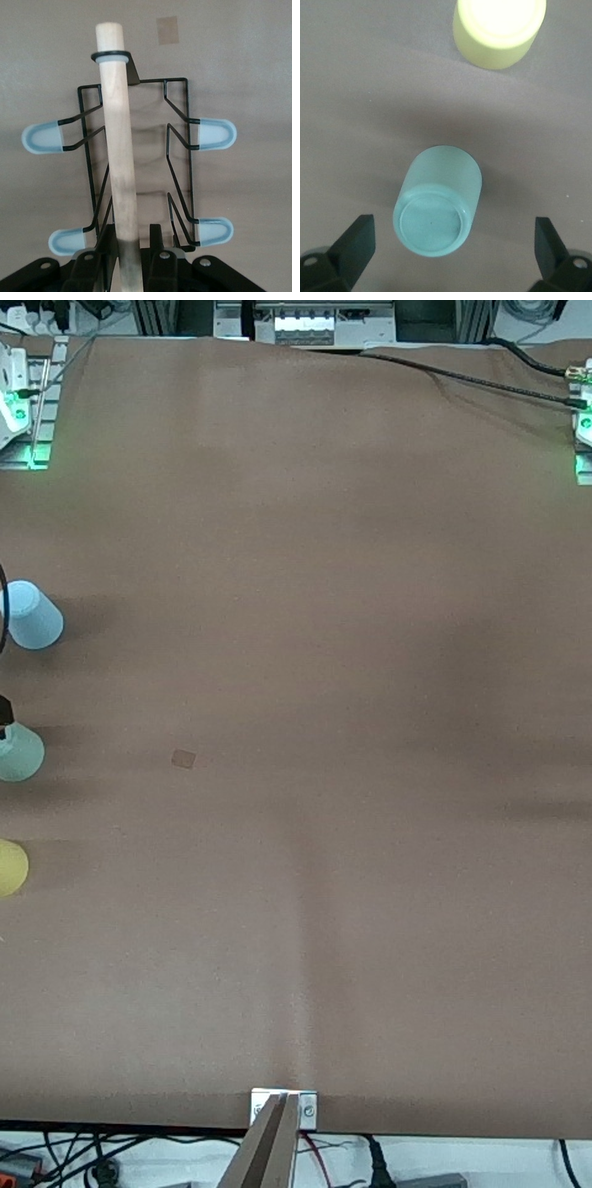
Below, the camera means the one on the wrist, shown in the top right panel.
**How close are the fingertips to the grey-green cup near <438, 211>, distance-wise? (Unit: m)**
0.03 metres from the fingertips.

